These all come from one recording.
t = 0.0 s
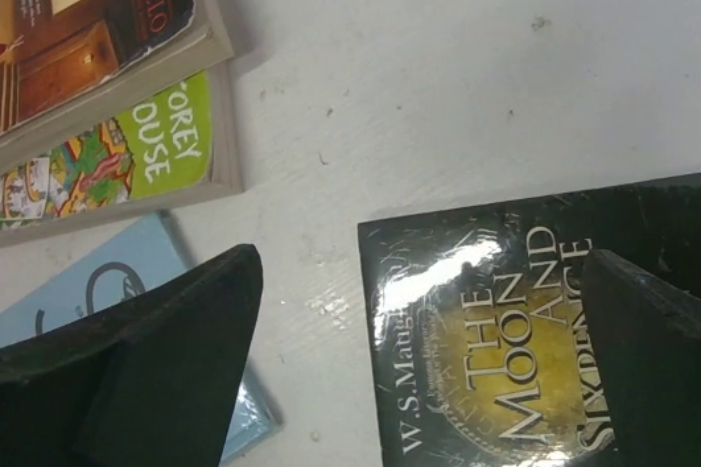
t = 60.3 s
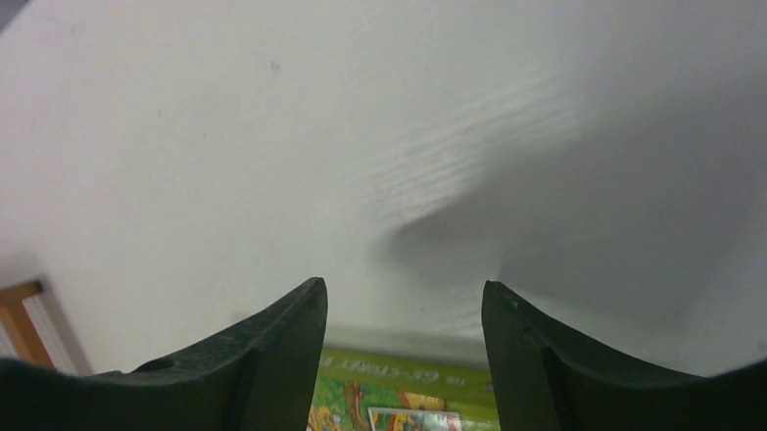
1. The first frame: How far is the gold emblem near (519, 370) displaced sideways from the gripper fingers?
Right 4.7 cm.
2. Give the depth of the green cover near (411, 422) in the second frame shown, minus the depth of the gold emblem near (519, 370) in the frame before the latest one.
-12.4 cm.
